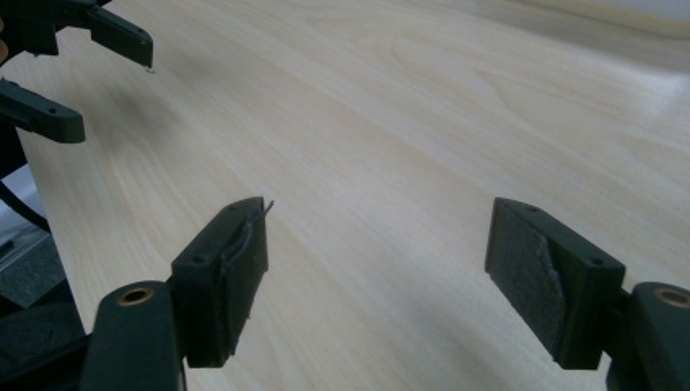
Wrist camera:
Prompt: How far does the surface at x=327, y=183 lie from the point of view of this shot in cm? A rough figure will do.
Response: 20

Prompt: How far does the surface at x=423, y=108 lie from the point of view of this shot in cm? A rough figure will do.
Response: 21

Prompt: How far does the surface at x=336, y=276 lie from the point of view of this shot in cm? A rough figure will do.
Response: 16

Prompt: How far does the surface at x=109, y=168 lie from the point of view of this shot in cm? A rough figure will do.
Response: 25

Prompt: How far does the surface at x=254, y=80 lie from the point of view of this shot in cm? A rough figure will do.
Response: 27

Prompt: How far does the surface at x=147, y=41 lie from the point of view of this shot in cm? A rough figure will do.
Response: 24

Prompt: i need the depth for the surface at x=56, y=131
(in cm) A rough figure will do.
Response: 18

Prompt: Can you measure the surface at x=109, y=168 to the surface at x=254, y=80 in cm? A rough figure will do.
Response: 12

